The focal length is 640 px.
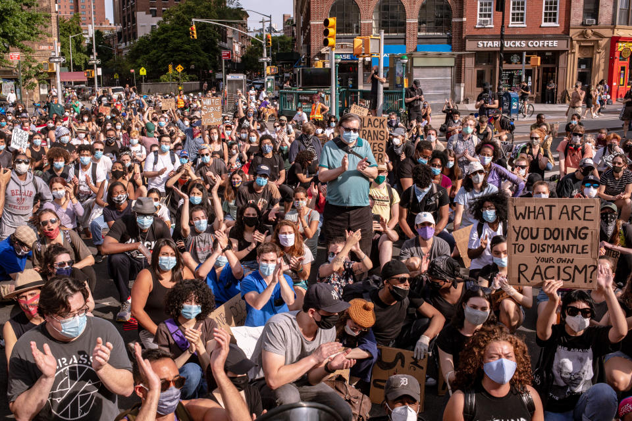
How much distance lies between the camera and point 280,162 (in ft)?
37.8

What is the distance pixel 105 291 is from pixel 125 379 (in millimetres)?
4693

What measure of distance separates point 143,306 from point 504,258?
339 centimetres

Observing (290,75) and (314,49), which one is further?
(290,75)

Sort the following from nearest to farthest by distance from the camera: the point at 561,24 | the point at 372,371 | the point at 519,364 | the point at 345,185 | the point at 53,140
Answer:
1. the point at 519,364
2. the point at 372,371
3. the point at 345,185
4. the point at 53,140
5. the point at 561,24

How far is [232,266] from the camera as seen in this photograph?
6.24 meters

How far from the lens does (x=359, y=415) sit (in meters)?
4.70

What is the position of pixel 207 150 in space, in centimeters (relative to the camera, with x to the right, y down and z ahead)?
(-191, -106, 1120)

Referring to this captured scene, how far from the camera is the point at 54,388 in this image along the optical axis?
3879 millimetres

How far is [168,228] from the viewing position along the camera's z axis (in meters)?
7.52

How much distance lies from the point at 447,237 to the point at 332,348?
3401 mm

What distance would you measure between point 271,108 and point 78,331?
28810 mm

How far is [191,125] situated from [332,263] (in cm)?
1246

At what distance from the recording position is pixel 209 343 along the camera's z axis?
15.9ft

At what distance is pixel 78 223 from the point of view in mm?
10531

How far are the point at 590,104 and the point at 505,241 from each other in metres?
27.9

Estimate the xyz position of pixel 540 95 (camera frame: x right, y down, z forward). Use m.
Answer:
(14.70, -7.58, 41.88)

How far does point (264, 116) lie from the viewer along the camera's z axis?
99.7 feet

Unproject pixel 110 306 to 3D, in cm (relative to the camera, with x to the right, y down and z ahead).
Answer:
(-252, 118, 781)

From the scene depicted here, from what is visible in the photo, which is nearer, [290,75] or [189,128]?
[189,128]

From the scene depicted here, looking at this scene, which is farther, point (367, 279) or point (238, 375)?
point (367, 279)

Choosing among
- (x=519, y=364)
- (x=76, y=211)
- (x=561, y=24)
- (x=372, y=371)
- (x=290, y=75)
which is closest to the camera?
(x=519, y=364)

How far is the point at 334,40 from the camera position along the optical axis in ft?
54.3
